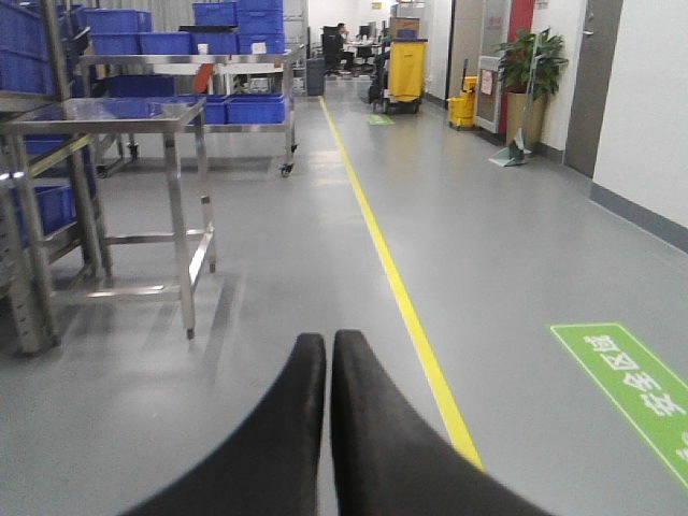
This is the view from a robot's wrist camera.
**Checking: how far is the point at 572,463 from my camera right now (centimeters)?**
134.0 cm or so.

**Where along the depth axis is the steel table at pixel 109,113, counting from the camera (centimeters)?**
Around 180.1 cm.

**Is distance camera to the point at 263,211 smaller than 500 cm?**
yes

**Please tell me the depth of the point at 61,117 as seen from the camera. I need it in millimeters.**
Maybe 1712 mm.

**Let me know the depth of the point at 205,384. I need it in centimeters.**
Roughly 165.1 cm.

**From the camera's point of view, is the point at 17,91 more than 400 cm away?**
no

